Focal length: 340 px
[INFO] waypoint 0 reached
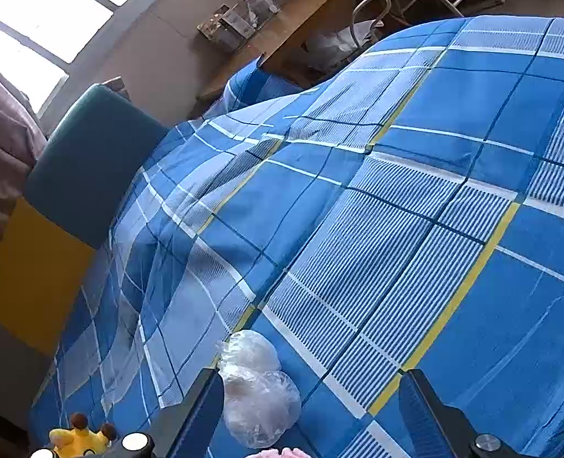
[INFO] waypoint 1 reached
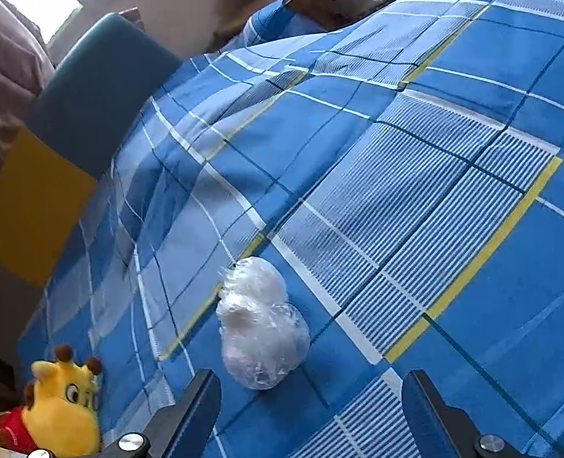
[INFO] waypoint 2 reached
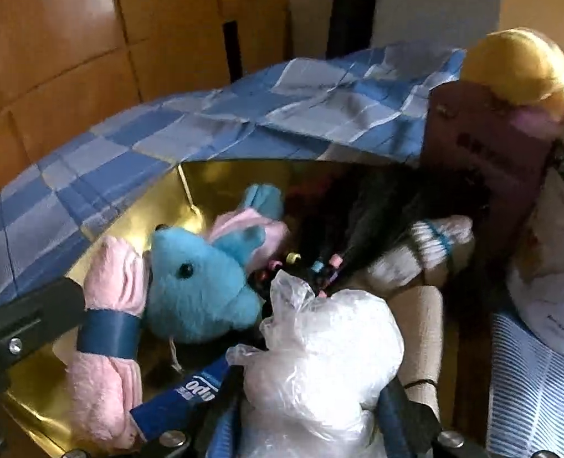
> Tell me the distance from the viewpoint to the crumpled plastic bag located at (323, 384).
roughly 82 mm
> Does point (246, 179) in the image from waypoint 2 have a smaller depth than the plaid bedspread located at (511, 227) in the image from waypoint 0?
no
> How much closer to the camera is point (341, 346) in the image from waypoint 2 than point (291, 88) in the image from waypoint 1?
301 mm
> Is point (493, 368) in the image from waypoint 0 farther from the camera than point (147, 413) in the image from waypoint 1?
no
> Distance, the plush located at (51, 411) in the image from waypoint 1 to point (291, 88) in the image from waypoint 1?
roughly 473 mm
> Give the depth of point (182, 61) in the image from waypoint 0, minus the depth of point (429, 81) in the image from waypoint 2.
565 mm
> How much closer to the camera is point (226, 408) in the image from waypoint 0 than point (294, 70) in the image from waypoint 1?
187 mm
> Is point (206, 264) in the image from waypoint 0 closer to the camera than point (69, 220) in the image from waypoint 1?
yes
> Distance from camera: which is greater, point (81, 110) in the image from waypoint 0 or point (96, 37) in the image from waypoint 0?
point (96, 37) in the image from waypoint 0
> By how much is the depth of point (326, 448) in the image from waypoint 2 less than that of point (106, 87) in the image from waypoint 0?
734 mm
